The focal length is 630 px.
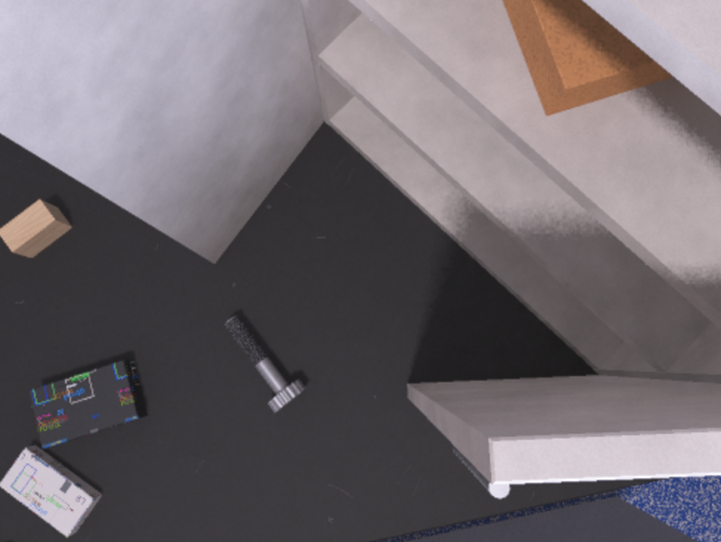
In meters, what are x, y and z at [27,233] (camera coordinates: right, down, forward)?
(-0.333, -0.038, 0.626)

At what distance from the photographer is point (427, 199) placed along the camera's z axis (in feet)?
2.12

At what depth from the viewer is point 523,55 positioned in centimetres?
36.3

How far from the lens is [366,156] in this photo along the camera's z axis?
658 mm

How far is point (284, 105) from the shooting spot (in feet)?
1.79

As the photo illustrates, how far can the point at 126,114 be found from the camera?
0.35 m

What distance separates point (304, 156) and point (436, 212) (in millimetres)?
153

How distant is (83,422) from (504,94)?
0.49 meters

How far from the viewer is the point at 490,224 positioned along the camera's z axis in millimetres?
641

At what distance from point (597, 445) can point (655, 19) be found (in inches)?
5.60

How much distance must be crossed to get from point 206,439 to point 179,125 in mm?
347

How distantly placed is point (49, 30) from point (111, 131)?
0.09m

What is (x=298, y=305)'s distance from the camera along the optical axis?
64.8cm

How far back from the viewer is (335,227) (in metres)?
0.66

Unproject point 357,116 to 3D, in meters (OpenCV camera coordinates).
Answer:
(-0.003, -0.162, 0.659)

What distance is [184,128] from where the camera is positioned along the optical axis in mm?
414

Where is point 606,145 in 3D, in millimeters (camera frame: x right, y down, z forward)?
(138, -70, 356)
